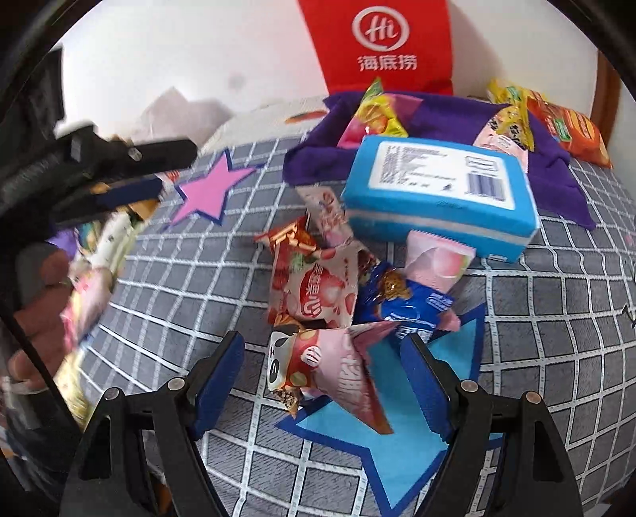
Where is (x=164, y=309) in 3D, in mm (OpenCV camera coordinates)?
(-176, 43, 229)

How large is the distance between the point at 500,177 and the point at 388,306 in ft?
0.45

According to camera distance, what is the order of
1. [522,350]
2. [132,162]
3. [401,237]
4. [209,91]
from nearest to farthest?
[132,162], [522,350], [401,237], [209,91]

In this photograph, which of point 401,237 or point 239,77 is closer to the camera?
point 401,237

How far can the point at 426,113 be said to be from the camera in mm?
308

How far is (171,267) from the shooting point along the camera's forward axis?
10.25 inches

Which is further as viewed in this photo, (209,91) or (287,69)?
(209,91)

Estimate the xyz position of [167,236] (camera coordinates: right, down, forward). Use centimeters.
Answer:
(-22.2, -4.9, 29.7)

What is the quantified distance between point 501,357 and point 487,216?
102mm

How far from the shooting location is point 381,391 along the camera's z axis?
0.15m

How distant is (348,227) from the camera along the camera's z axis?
0.20m

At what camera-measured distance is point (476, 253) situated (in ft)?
0.58

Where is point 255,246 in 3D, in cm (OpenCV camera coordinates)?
(-6.9, -2.5, 24.3)

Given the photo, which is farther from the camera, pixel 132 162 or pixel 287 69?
pixel 287 69

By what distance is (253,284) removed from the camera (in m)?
0.22

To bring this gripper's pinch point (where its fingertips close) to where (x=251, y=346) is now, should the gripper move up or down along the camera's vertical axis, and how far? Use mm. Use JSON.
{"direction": "down", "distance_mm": 24}

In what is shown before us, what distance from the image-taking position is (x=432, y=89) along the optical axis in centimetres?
29.8

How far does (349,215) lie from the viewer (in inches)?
7.70

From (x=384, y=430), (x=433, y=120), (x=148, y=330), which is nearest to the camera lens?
(x=384, y=430)

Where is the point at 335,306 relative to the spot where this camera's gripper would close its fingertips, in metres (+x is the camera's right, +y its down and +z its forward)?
(0.008, -0.012, 0.042)

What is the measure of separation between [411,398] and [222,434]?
14.5 centimetres

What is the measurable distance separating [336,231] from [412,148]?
100 millimetres

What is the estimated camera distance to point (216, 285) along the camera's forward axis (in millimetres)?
230

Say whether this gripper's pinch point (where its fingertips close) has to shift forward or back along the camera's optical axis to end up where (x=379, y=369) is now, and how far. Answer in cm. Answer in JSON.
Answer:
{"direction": "forward", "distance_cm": 2.7}

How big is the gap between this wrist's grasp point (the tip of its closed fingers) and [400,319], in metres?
0.05

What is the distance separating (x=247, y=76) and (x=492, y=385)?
67.7cm

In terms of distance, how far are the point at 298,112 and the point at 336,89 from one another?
0.10 m
